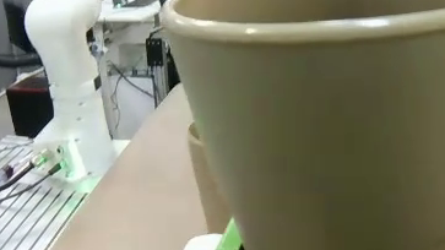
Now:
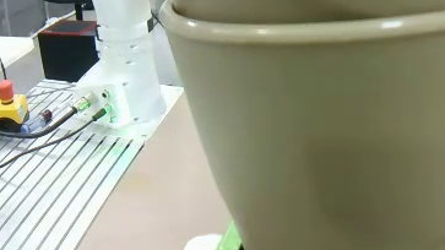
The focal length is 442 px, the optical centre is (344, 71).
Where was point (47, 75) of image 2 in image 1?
[15, 129]
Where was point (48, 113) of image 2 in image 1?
[9, 168]
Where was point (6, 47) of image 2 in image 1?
out of view
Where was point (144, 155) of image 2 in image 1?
[85, 204]
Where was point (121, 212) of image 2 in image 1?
out of view
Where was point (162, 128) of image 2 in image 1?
[104, 179]
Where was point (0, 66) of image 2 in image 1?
out of view
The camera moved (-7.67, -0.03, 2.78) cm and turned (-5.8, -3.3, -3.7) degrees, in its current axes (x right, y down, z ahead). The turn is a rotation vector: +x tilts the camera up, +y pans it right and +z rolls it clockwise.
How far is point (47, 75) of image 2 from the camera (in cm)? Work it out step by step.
In image 1: (15, 129)
Lens distortion: too large to triangulate
Depth ≈ 212.4 cm
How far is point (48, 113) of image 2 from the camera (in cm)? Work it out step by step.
In image 1: (9, 168)
Lens distortion: too large to triangulate
Depth ≈ 81.3 cm
